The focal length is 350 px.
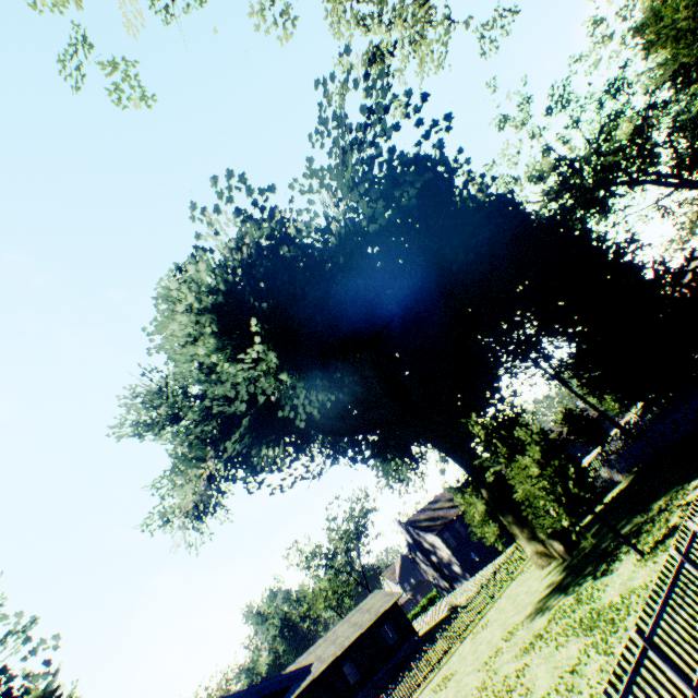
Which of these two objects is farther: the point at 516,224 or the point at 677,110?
the point at 677,110

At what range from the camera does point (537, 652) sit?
1294 centimetres

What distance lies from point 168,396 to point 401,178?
1063 inches

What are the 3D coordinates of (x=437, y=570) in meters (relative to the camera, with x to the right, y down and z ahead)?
(12.81, 32.00, 50.31)

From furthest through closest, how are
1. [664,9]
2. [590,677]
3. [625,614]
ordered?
1. [664,9]
2. [625,614]
3. [590,677]

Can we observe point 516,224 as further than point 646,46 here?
Yes

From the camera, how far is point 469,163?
15.6 meters

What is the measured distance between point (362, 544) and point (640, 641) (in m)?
61.6

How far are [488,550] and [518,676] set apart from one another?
4206 cm

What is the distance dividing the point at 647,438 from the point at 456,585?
37544mm

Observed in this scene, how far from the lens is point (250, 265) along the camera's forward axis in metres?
24.9

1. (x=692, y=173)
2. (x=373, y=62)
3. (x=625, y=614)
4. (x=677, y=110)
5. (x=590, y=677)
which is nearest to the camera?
(x=590, y=677)

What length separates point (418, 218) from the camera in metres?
17.7

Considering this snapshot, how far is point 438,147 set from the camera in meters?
15.6

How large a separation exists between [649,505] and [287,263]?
77.8 ft

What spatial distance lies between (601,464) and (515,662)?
31860mm

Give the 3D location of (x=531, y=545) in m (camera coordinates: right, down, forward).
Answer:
(11.72, 12.63, 22.39)

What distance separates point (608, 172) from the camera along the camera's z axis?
2941cm

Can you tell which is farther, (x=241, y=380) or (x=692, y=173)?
(x=692, y=173)

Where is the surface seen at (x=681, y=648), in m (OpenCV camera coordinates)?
(6.12, 5.52, 6.43)

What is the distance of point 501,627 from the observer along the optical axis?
62.5ft

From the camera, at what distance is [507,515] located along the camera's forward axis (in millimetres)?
23719

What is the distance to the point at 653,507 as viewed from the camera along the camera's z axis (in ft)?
54.5
